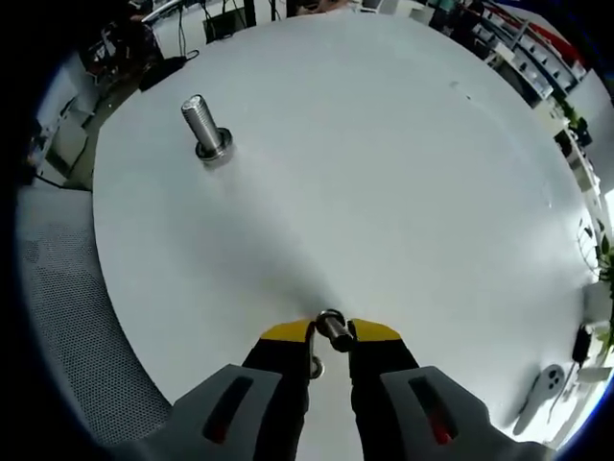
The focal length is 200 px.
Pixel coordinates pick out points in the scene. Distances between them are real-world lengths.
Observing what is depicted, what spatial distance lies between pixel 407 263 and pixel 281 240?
3.81 inches

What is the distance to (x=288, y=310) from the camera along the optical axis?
0.132 meters

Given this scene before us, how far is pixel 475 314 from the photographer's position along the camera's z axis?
0.138 meters

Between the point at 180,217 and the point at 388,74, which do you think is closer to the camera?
the point at 180,217

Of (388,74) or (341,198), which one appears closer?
(341,198)

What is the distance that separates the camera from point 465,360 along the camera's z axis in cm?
12.6

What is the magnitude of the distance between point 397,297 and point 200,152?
0.199 meters

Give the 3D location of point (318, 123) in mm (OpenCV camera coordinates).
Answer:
(-4, -105, 177)

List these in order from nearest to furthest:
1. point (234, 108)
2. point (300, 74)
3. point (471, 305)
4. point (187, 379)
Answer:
1. point (187, 379)
2. point (471, 305)
3. point (234, 108)
4. point (300, 74)

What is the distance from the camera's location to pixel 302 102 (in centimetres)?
18.6

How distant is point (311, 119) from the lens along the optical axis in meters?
0.178

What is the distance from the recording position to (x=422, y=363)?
4.93 inches

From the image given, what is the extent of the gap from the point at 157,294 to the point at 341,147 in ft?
0.678

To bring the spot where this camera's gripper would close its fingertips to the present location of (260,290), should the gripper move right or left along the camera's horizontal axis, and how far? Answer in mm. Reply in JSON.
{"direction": "left", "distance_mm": 54}

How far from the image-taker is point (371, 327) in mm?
90

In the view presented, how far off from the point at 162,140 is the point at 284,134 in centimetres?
15.2

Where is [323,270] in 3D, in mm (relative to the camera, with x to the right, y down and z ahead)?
(1, 27, 141)

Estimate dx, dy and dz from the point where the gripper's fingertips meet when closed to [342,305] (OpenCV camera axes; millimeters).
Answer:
(3, -4, 7)

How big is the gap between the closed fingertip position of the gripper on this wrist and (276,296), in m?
0.044

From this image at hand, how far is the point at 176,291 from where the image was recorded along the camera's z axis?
0.415 feet

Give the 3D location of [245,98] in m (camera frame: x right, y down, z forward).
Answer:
(-0.088, -0.153, 0.185)

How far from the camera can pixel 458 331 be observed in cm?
13.3

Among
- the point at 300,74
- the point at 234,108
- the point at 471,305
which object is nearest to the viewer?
the point at 471,305

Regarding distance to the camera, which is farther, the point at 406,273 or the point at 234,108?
the point at 234,108

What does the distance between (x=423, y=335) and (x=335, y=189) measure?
0.138m

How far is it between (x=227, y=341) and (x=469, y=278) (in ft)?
0.687

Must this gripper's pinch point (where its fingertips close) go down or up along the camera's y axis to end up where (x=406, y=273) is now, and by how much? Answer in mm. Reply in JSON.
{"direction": "up", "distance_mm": 23}
